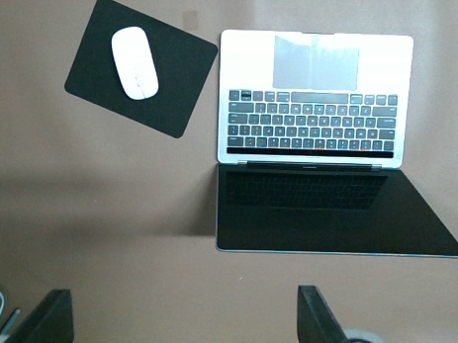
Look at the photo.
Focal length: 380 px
> length the white mouse please
[centimeters]
About 11.2 cm
> Judging by the image, how wide do you think the white mouse is in centimeters?
About 5.5 cm
> Let me check the distance from the laptop located at column 314, row 103 to the white mouse located at column 130, row 42. [centimeters]
About 30.5 cm
